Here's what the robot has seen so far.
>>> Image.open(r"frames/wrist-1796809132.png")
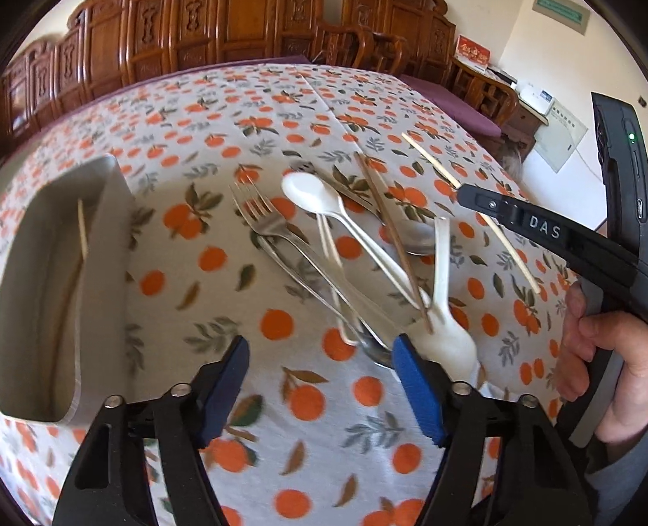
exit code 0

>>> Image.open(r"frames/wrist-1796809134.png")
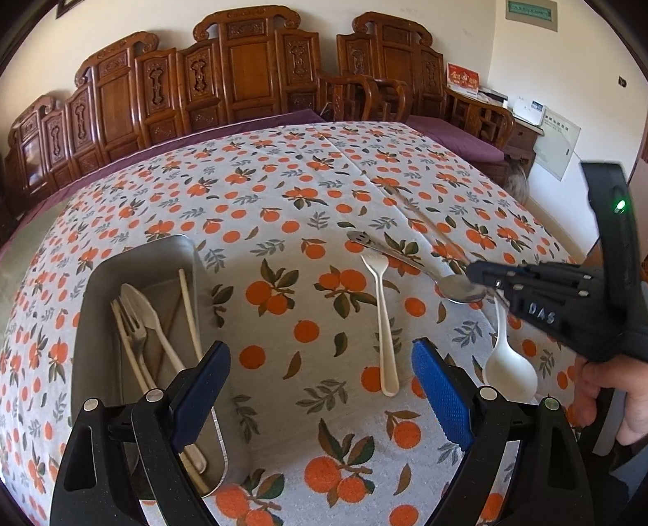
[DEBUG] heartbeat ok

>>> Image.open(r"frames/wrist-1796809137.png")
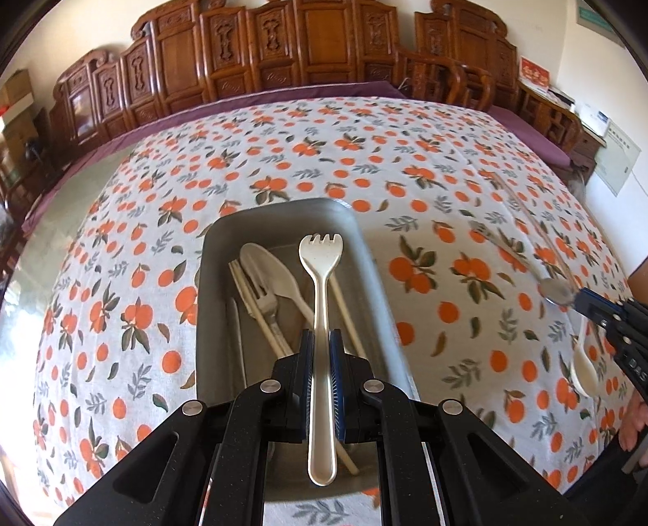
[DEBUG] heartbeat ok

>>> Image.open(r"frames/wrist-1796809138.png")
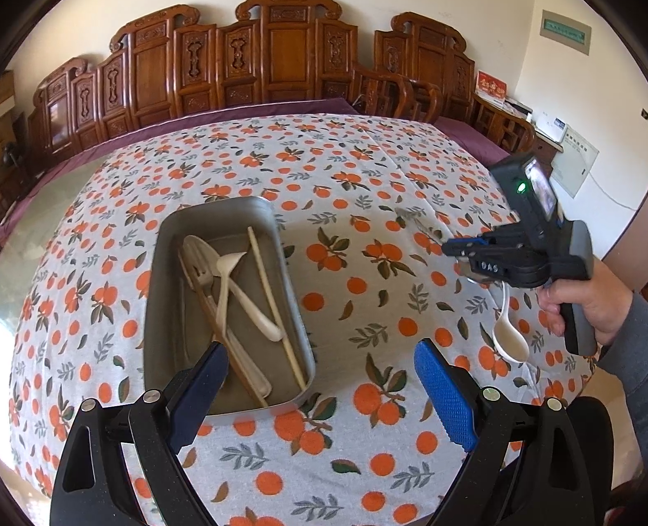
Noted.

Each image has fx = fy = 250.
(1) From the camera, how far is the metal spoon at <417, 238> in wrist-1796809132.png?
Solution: around 0.197 m
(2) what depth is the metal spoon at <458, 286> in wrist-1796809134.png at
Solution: around 0.230 m
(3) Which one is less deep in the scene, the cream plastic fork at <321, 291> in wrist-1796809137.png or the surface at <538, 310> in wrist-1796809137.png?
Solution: the cream plastic fork at <321, 291> in wrist-1796809137.png
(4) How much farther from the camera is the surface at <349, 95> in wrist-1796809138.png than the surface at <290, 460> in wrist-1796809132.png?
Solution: 0.992 m
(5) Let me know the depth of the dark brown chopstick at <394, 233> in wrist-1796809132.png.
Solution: around 0.201 m
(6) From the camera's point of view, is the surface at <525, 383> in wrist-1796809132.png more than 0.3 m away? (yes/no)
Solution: no
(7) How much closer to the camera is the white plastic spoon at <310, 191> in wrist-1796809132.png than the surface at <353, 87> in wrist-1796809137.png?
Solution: 0.727 m
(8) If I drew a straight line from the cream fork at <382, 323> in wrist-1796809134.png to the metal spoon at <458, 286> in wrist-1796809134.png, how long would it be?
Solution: around 0.093 m
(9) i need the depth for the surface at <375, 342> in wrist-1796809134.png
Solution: around 0.197 m
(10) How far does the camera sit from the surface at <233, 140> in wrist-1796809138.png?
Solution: around 0.478 m
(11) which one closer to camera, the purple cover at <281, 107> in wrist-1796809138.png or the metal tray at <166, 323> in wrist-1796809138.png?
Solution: the metal tray
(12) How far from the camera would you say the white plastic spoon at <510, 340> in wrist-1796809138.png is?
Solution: around 0.213 m
